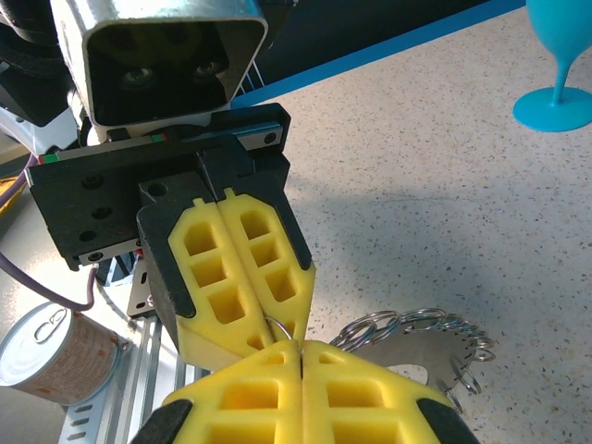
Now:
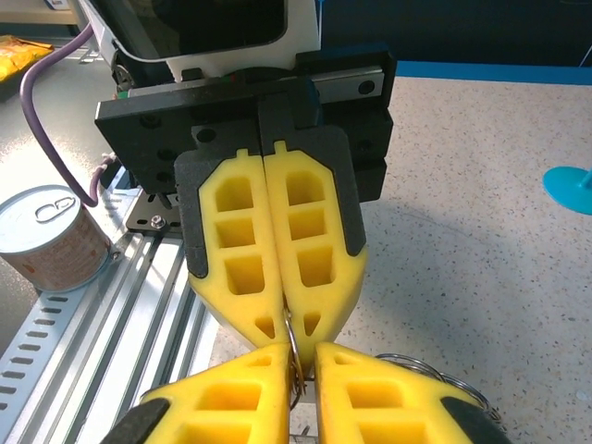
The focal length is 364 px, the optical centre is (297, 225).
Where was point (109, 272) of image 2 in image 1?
[123, 365]
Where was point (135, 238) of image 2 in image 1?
[139, 323]
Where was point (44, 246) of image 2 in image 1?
[48, 364]
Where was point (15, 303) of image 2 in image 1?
[47, 427]
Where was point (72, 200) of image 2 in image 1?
[64, 311]
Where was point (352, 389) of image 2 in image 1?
on the gripper
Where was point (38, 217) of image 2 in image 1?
[37, 339]
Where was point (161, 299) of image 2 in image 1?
[177, 374]
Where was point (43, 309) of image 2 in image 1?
[72, 423]
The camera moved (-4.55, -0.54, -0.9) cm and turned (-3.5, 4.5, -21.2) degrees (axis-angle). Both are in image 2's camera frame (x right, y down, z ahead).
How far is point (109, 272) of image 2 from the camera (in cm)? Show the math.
In image 1: (123, 365)
Lens distortion: small
With the camera's turn undone = (123, 365) rotated by (3.5, -4.5, 21.2) degrees = (53, 267)
Parallax in x = 53 - 109 = -56 px
Pixels from centre = 53 - 297 = -244 px
Depth = (focal length * move right - pixels from centre * move ahead) / parallax = (364 * (-4.55) - (-244) * (-0.9)) / (-56) = (-1656.2 - 219.6) / (-56) = -1875.8 / (-56) = 33.5 cm
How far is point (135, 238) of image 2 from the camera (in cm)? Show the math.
In image 1: (139, 323)
Lens distortion: small
With the camera's turn undone = (139, 323) rotated by (3.5, -4.5, 21.2) degrees = (84, 233)
Parallax in x = 84 - 135 = -51 px
Pixels from centre = 84 - 297 = -213 px
Depth = (focal length * move right - pixels from centre * move ahead) / parallax = (364 * (-4.55) - (-213) * (-0.9)) / (-51) = (-1656.2 - 191.7) / (-51) = -1847.9 / (-51) = 36.2 cm
